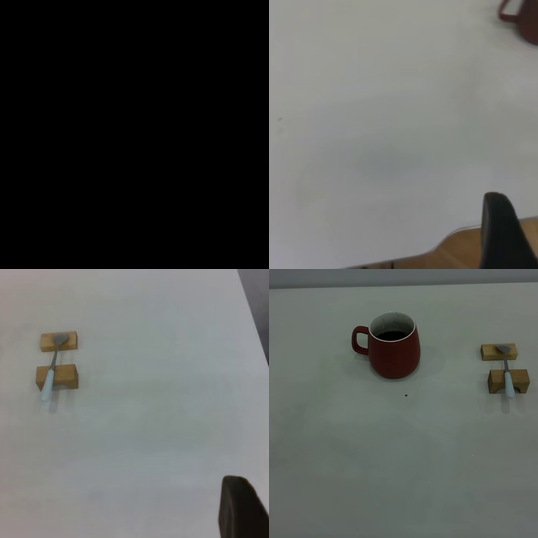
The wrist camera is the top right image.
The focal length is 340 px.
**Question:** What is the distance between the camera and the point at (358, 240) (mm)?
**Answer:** 457mm

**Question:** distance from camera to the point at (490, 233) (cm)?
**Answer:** 9.6cm

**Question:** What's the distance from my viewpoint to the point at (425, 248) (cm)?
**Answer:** 44.9cm

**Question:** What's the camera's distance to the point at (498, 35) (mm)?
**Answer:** 598mm

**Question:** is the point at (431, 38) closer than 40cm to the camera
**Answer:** No

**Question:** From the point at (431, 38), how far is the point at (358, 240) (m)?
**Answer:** 0.355m

